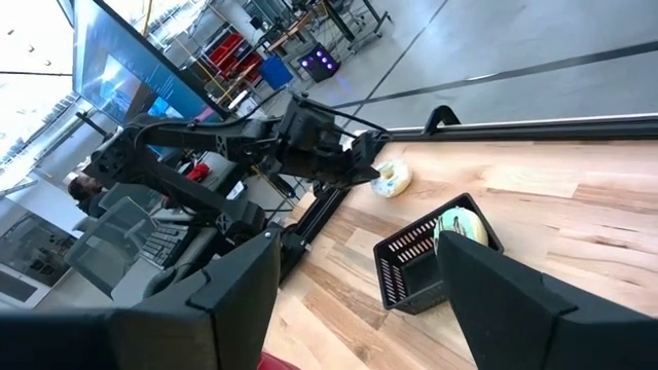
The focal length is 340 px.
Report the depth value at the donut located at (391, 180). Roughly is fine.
64 centimetres
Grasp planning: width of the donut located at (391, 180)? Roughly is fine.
6 centimetres
